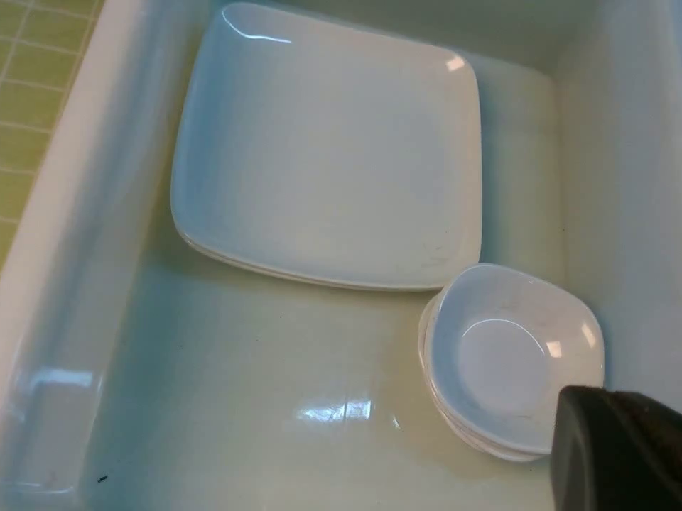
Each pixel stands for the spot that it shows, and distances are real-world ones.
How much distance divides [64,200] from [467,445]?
0.984 feet

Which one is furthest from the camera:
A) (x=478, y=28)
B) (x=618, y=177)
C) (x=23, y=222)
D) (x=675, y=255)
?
(x=478, y=28)

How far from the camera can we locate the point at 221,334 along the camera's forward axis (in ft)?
1.459

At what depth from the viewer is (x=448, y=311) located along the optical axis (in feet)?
1.486

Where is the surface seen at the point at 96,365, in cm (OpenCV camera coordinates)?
(-14.7, 6.6, 39.4)

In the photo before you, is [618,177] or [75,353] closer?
[75,353]

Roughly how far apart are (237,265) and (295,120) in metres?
0.140

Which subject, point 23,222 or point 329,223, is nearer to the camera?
point 23,222

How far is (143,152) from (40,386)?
0.172 m

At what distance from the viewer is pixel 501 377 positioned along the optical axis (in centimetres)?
45.0

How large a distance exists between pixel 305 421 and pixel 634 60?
37.0cm

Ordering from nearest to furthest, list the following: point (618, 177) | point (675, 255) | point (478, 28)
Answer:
point (675, 255) → point (618, 177) → point (478, 28)

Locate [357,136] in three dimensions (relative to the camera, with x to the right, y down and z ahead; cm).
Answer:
(1.4, -9.8, 52.9)

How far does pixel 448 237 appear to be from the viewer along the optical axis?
0.505 metres

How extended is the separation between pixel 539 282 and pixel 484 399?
0.317ft

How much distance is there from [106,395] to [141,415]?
25 mm

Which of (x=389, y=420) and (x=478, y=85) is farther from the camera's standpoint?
(x=478, y=85)

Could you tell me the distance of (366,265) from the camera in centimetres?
48.1

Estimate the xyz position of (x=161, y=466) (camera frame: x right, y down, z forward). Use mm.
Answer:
(-110, 131, 401)

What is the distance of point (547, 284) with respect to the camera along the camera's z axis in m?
0.465

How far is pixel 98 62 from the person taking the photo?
0.358 metres

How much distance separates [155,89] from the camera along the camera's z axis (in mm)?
423

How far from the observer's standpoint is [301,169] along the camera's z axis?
50.5 centimetres
